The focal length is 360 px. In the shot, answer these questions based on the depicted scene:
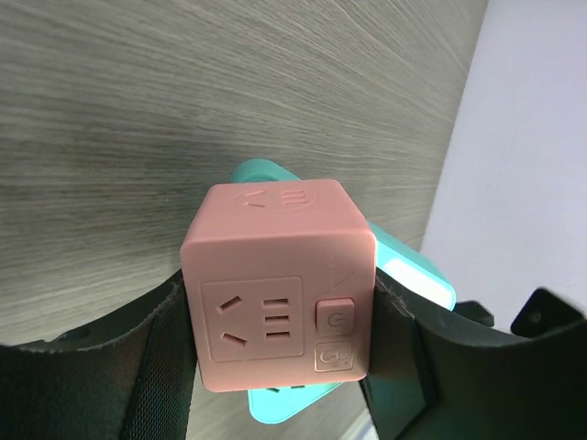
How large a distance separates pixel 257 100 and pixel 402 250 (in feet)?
0.382

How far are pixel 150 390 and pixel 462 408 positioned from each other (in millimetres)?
66

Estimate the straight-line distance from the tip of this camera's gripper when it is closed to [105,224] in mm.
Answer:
80

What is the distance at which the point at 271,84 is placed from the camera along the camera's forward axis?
8.37 inches

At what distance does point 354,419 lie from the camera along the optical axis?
57.7cm

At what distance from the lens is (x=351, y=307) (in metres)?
0.113

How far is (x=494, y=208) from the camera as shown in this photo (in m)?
0.593

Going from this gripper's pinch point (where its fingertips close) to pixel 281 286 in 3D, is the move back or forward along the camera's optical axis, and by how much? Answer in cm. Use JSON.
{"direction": "back", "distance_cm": 3.9}

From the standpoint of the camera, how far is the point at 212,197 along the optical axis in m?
0.134

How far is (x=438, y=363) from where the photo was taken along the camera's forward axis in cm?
7.1

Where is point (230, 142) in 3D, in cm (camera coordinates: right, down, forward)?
(-3.5, -4.4, 20.0)

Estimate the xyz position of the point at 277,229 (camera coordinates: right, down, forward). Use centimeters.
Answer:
(-0.5, 0.2, 10.8)

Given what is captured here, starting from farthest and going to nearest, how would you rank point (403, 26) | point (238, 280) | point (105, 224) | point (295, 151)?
point (403, 26) → point (295, 151) → point (105, 224) → point (238, 280)

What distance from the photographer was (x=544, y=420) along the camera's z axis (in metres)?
0.048

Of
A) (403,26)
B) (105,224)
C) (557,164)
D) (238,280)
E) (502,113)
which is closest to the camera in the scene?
(238,280)

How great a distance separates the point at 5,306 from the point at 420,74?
413mm

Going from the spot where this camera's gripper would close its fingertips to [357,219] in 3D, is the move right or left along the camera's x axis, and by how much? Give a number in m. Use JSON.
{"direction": "right", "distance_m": 0.023}

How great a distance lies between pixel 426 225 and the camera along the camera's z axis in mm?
613

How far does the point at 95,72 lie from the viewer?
0.441 feet

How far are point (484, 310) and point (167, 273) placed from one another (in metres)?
0.211

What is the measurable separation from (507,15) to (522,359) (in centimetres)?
68.8

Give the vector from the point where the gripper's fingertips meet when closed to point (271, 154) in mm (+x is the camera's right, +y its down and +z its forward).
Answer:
(-12, -61, 81)

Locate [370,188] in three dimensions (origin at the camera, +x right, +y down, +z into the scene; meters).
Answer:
(0.078, -0.035, 0.373)

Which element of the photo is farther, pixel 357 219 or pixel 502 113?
pixel 502 113

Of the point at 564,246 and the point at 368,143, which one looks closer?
the point at 368,143

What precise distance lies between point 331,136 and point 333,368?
0.657ft
